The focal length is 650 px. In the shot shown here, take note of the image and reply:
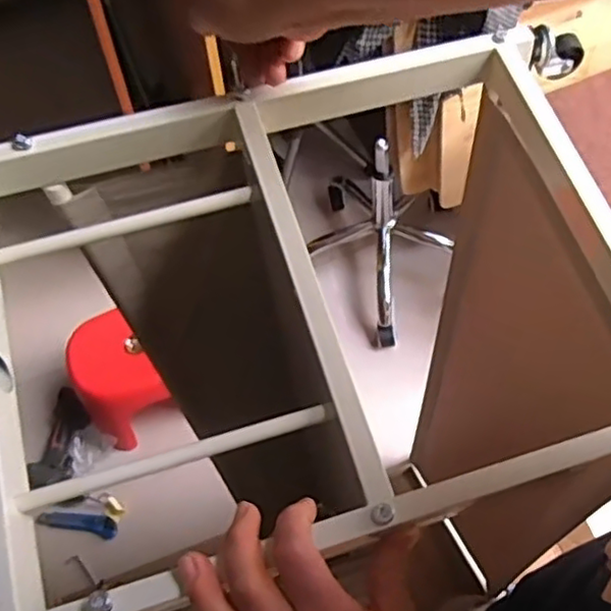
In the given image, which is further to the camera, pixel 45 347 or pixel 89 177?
pixel 45 347

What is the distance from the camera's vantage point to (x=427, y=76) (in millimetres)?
519

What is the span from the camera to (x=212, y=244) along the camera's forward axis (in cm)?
63.9

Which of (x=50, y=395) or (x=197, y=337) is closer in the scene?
(x=197, y=337)

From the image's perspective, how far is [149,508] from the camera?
4.716 ft

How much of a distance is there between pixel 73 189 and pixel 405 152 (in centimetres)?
107.8

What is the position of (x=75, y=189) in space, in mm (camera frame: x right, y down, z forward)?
(-166, -80, 541)

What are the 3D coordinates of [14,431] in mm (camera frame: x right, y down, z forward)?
(-169, 78, 407)

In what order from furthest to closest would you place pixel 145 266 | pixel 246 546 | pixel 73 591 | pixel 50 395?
pixel 50 395 > pixel 73 591 > pixel 145 266 > pixel 246 546

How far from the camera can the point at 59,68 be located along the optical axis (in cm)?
247.5

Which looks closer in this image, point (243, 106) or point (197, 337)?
point (243, 106)

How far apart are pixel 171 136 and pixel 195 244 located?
137 millimetres

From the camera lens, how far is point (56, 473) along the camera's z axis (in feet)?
4.647

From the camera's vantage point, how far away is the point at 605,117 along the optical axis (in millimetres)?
1133

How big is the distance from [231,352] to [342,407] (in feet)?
1.119

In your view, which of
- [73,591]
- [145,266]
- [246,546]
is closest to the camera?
[246,546]

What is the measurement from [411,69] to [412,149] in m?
0.973

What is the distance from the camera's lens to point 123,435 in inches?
57.43

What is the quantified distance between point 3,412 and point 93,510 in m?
1.093

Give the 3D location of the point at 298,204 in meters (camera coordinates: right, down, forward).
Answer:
(-0.004, -0.242, 1.727)

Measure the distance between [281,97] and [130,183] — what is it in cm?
13.6

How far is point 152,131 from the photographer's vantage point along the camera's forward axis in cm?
50.9

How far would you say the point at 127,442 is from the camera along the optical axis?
57.93 inches
